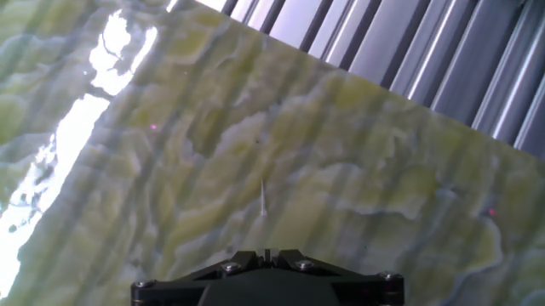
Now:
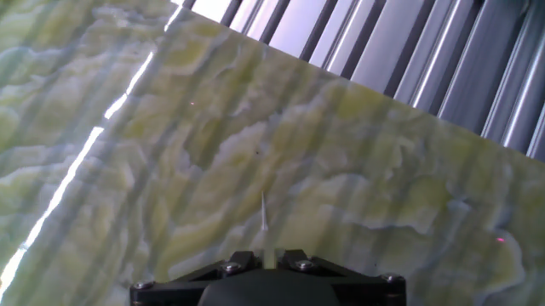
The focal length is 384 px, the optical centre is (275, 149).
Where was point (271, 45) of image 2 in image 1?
[271, 35]
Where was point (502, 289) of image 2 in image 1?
[482, 271]
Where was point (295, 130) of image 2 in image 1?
[294, 120]
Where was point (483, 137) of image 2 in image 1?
[473, 128]
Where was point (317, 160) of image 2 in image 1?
[314, 149]
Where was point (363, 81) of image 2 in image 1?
[360, 72]
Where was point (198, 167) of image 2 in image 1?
[201, 155]
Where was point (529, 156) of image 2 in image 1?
[516, 148]
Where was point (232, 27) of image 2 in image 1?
[232, 16]
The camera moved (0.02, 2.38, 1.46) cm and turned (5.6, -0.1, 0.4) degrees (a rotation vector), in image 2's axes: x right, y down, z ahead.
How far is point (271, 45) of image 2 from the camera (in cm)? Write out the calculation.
In image 1: (271, 35)
Lens distortion: small
Corrected for the turn = (271, 35) rotated by (-5.6, 0.1, -0.4) degrees = (271, 75)
Parallax in y = 75 − 45 = 30 px
Pixels from centre = 75 − 149 = -74 px
Depth = (focal length × move down − pixels from centre × move ahead) ÷ parallax = (384 × 2.38 − (-74) × 1.46) ÷ 30 = (913.92 − (-108.04)) ÷ 30 = 1021.96 ÷ 30 = 34.1 cm
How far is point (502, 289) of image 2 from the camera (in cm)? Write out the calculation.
In image 1: (482, 271)
Lens distortion: small
Corrected for the turn = (482, 271) rotated by (-5.6, 0.1, -0.4) degrees = (492, 312)
Parallax in y = 312 − 289 = 23 px
Pixels from centre = 312 − 149 = 163 px
Depth = (focal length × move down − pixels from centre × move ahead) ÷ parallax = (384 × 2.38 − 163 × 1.46) ÷ 23 = (913.92 − 237.98) ÷ 23 = 675.94 ÷ 23 = 29.4 cm
